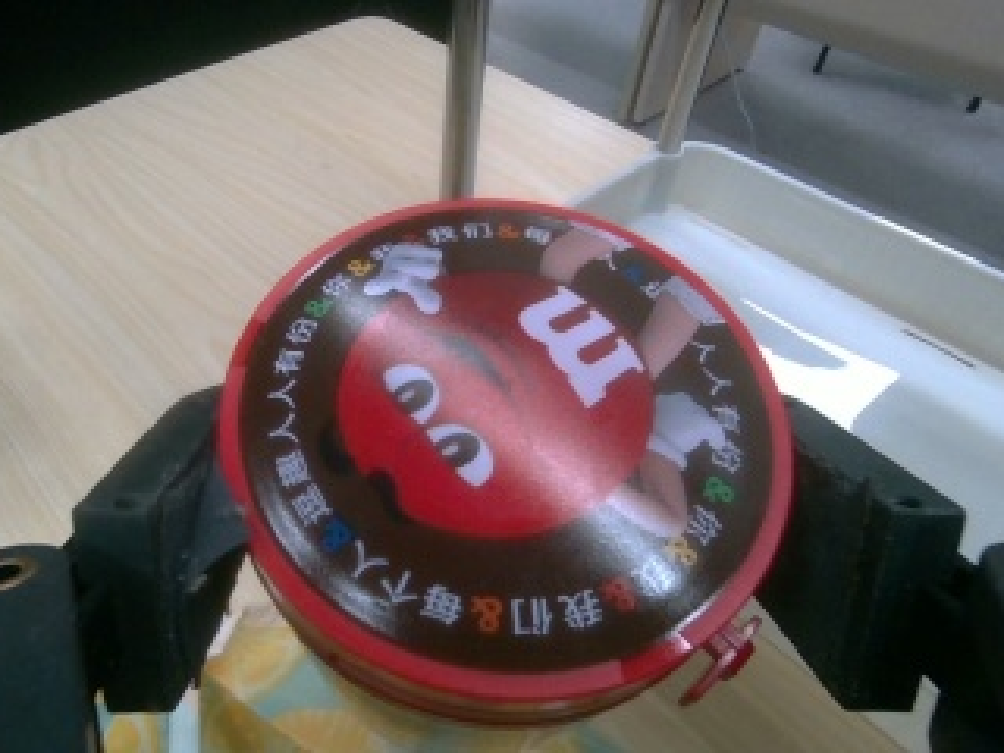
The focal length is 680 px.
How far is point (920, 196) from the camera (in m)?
1.538
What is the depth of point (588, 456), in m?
0.076
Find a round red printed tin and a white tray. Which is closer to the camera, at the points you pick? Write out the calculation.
Round red printed tin: pixel (506, 434), depth: about 7.8 cm
White tray: pixel (920, 346), depth: about 32.3 cm
Comparison: 7.8 < 32.3
Answer: round red printed tin
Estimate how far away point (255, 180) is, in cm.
46.3
